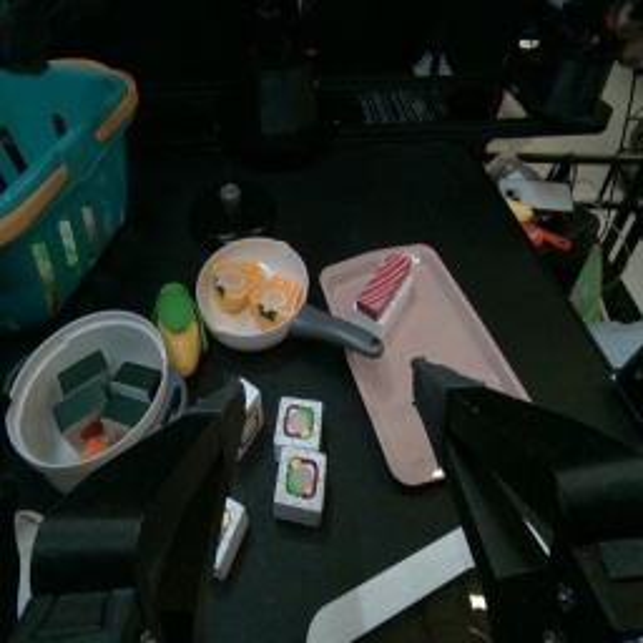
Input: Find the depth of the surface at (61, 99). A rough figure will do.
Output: 19 inches.
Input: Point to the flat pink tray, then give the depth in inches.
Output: (433, 315), 17 inches
